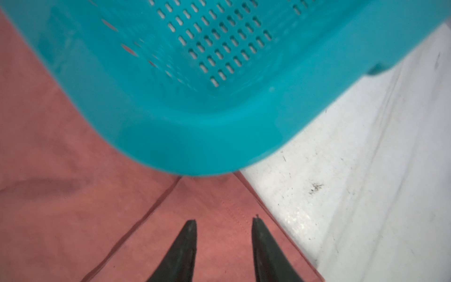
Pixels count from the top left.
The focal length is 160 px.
Q1. In this wrist-cam shot, is the red cloth located at <94, 213> on the left or the right side of the fingers?
A1. It's left for the red cloth located at <94, 213>.

Q2. what move, relative to the hand itself, reaches the teal basket located at <187, 49>
I need it in centimeters.
A2. 3.4 cm to the left, 9.2 cm up and 10.1 cm forward to get there.

Q3. How far must the fingertips go to be at the marble located at <353, 187>? I need it in centimeters.
A3. About 12.7 cm.

